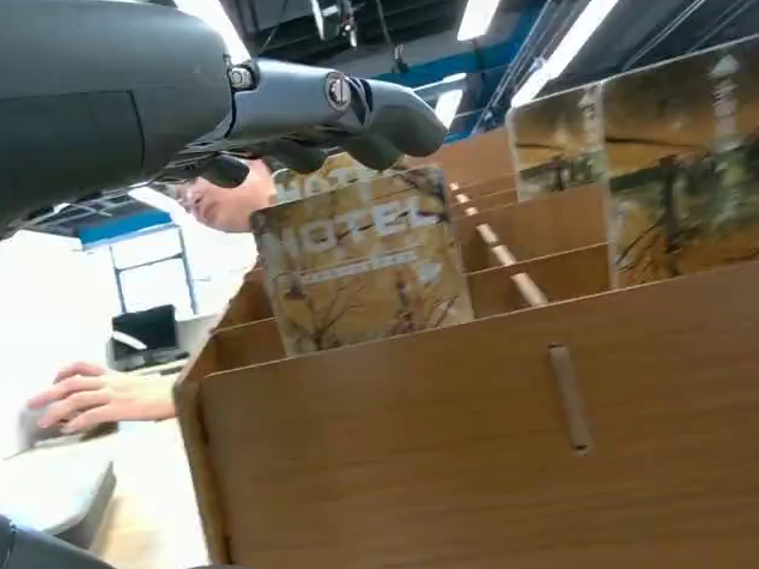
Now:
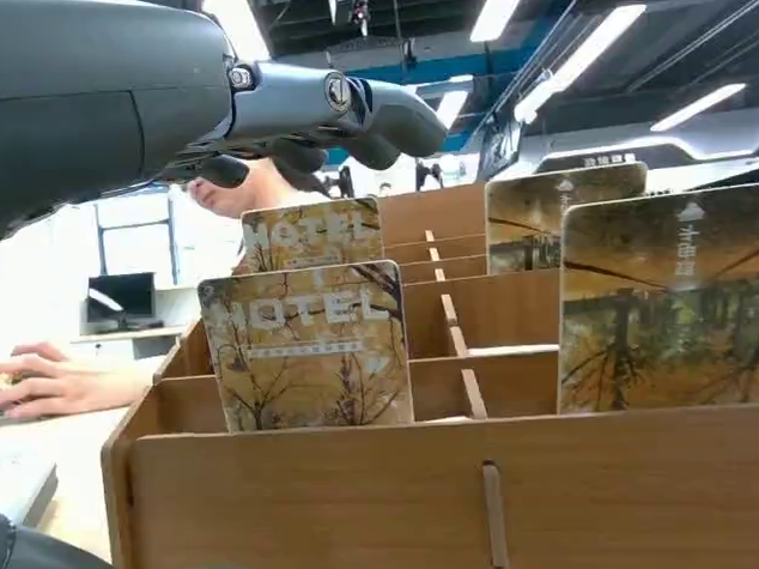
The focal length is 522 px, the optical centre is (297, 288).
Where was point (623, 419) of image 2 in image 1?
[685, 282]
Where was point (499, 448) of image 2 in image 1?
[563, 330]
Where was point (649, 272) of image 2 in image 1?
[689, 136]
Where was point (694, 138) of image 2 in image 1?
hidden
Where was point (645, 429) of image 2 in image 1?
[708, 288]
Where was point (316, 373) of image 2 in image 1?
[372, 289]
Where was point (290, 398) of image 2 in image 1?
[348, 319]
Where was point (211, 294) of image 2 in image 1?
[262, 224]
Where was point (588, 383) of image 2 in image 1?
[642, 263]
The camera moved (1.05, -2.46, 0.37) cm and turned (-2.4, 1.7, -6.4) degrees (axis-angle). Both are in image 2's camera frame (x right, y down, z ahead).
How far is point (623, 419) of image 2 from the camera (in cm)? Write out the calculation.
Same point in image 1: (685, 282)
Lens distortion: small
With the camera's turn undone = (685, 282) rotated by (2.4, -1.7, 6.4) degrees = (661, 302)
Disparity in y = 302 − 419 = -117 px
Pixels from centre = 302 − 288 = 14 px
Depth = (focal length × move down − pixels from centre × move ahead) / disparity = (522 × (-2.46) − 14 × 0.37) / (-117) = (-1284.12 − 5.18) / (-117) = -1289.3 / (-117) = 11.0 cm
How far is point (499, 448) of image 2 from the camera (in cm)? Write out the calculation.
Same point in image 1: (563, 330)
Lens distortion: small
With the camera's turn undone = (563, 330) rotated by (2.4, -1.7, 6.4) degrees = (538, 336)
Disparity in y = 336 − 448 = -112 px
Pixels from centre = 336 − 288 = 48 px
Depth = (focal length × move down − pixels from centre × move ahead) / disparity = (522 × (-2.46) − 48 × 0.37) / (-112) = (-1284.12 − 17.76) / (-112) = -1301.88 / (-112) = 11.6 cm
